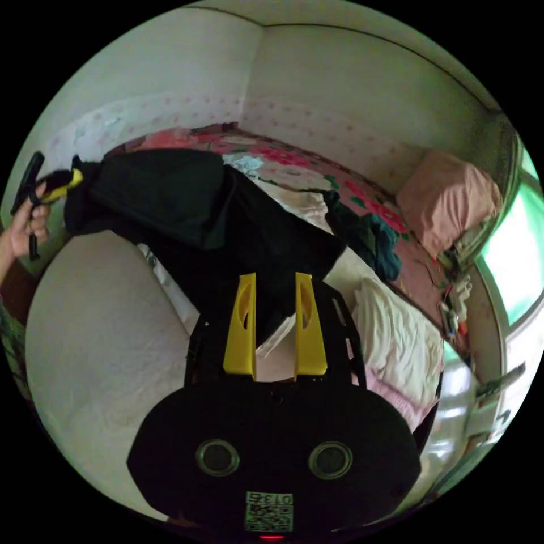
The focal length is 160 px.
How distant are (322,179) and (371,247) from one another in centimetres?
89.0

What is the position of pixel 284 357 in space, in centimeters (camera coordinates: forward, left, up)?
(25.9, -1.9, -14.0)

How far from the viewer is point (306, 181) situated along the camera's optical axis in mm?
950

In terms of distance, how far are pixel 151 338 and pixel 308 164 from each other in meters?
1.713

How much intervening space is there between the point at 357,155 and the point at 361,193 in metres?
0.999

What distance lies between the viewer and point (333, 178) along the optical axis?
1.206 metres

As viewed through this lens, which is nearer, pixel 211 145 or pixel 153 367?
pixel 153 367

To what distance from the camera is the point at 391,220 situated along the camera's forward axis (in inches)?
39.54

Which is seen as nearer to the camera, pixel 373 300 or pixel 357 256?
pixel 373 300

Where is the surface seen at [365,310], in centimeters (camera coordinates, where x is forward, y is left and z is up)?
(25.9, -16.6, -6.1)

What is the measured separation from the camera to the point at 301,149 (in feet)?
5.778

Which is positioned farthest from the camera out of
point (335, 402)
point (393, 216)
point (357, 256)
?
point (393, 216)

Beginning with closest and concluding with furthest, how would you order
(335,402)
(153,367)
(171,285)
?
1. (335,402)
2. (153,367)
3. (171,285)

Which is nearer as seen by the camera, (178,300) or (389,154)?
(178,300)

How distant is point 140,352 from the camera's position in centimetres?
20.1

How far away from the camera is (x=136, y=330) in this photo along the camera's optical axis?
218 millimetres

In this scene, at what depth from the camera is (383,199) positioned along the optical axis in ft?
4.328

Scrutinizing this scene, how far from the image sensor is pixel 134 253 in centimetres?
30.0

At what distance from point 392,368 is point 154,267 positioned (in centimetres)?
47.6

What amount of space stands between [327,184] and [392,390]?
1238mm

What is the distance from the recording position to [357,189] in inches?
47.49

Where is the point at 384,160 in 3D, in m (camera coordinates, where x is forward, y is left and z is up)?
(1.407, -1.408, 1.478)

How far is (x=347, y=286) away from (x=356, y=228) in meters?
0.291
